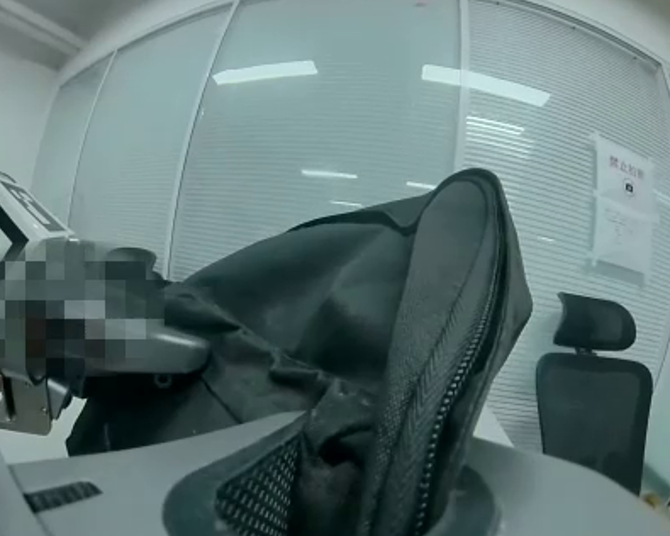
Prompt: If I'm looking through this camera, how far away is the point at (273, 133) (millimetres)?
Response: 893 mm

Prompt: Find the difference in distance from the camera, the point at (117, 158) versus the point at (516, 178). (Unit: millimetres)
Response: 373 mm

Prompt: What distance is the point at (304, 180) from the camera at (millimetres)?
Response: 869 mm

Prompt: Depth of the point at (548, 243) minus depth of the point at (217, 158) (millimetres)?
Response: -246 mm

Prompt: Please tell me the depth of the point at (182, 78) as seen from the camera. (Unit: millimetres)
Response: 1006 mm

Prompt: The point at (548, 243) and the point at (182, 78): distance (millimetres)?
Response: 1714 mm

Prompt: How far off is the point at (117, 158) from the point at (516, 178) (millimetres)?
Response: 1835 mm

